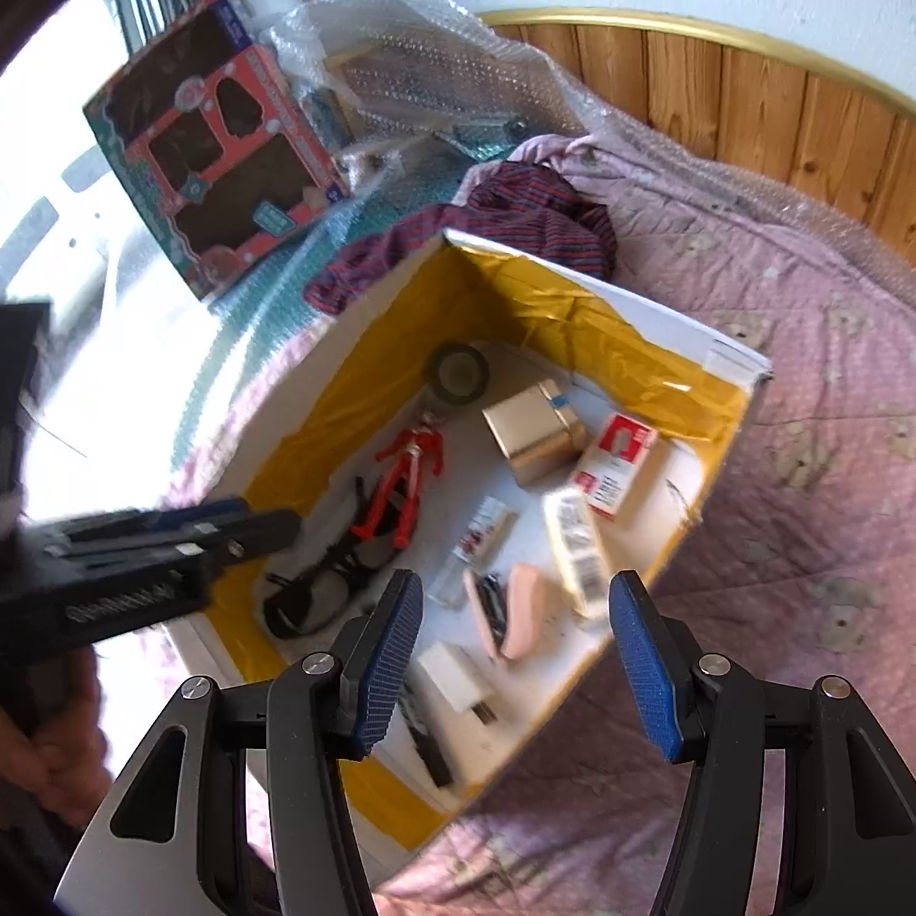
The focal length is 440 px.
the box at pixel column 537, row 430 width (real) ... 5.2 centimetres
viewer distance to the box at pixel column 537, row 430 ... 26.8 centimetres
